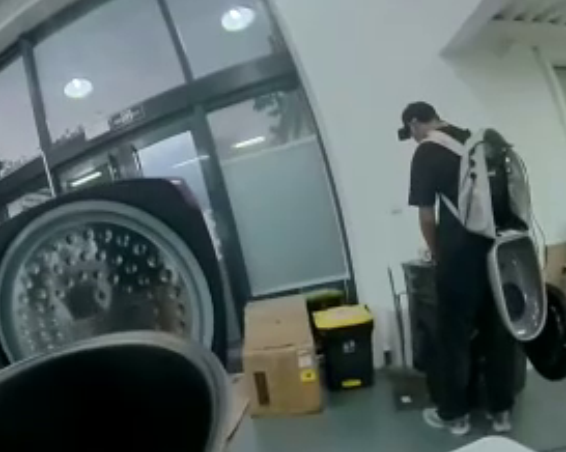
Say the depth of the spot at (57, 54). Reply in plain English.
In camera coordinates, the spot at (57, 54) has a depth of 283.6 cm.
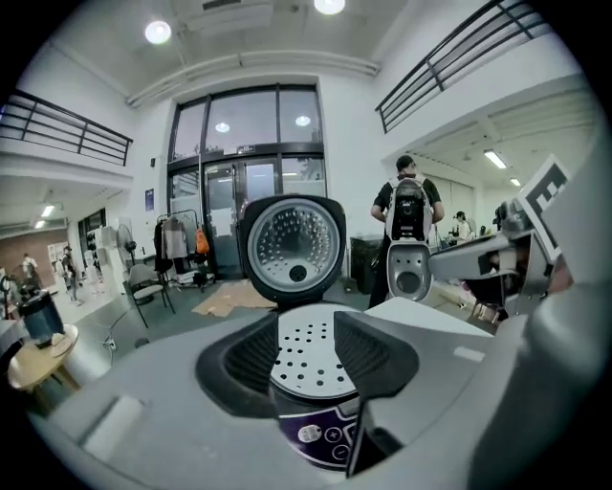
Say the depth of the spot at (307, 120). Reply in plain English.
In camera coordinates, the spot at (307, 120) has a depth of 252.6 cm.
